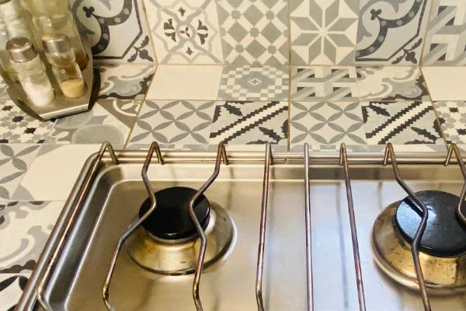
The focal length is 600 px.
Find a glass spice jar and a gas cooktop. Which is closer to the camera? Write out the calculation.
Glass spice jar: at (30, 71), depth ~ 66.3 cm
Gas cooktop: at (305, 301), depth ~ 50.7 cm
Depths: 50.7 < 66.3
Closer: gas cooktop
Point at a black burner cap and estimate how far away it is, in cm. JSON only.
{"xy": [438, 223], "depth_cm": 52.3}
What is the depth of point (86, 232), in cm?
56.2
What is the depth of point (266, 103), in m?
0.737
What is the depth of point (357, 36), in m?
0.779
